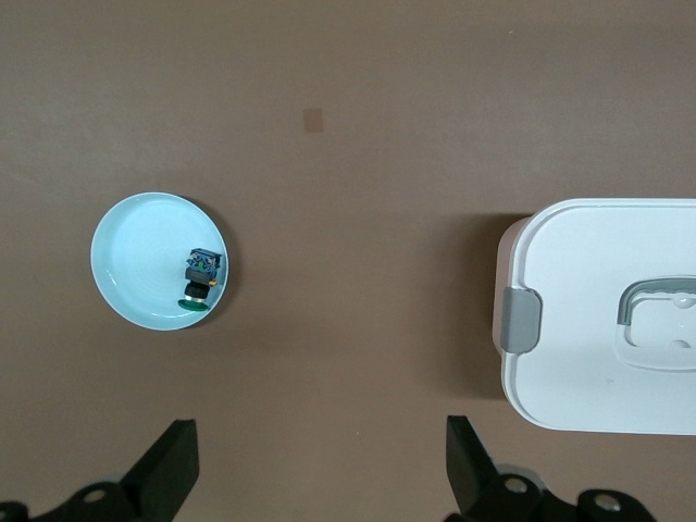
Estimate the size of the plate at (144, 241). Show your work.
True size: about 18.5 cm
Edges: (159, 193), (159, 330)
Size in pixels = 330 - 193 = 137 px
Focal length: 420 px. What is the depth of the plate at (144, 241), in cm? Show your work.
Depth = focal length * true size / size in pixels = 420 * 18.5 / 137 = 56.7 cm
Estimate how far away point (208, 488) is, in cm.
62.6
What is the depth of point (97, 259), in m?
0.564
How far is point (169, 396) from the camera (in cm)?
60.6
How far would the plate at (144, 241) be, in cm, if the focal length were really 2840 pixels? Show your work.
Depth = focal length * true size / size in pixels = 2840 * 18.5 / 137 = 383.5 cm
